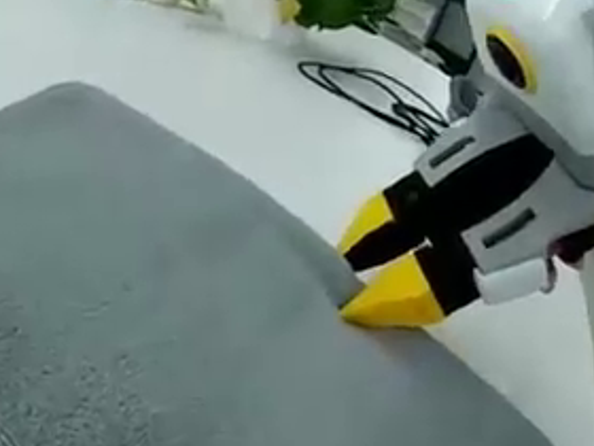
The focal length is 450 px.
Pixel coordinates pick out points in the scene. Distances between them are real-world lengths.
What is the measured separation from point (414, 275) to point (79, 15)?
0.527 metres

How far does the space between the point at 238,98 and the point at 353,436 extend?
32.4cm

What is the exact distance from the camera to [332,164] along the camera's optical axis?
0.368 m

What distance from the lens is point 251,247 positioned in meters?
0.210

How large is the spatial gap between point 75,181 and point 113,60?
249 mm

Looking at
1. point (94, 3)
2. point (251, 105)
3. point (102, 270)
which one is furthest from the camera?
point (94, 3)

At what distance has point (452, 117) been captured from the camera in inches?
29.83

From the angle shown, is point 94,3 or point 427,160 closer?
point 427,160

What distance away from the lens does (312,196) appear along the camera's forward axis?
1.014 ft

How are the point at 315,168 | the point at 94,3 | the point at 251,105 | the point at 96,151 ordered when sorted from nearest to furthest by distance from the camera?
the point at 96,151
the point at 315,168
the point at 251,105
the point at 94,3

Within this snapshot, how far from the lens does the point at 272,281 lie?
7.81 inches

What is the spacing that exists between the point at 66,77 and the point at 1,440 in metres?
0.313

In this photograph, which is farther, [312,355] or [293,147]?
[293,147]

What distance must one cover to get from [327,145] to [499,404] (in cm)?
25.8

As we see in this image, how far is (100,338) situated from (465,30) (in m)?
7.247

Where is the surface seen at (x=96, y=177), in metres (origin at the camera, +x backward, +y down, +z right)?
(-0.197, -0.024, -0.092)

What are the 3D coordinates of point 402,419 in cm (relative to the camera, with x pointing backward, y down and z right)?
(-17.2, 7.6, 4.8)

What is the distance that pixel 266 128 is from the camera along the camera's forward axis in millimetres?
373

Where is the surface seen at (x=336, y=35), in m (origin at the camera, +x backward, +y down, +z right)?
(-1.067, -0.467, 0.131)

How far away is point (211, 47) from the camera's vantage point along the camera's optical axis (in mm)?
533

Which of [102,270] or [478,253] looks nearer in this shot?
[102,270]

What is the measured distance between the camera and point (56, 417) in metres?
0.106

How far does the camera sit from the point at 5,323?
11.9cm
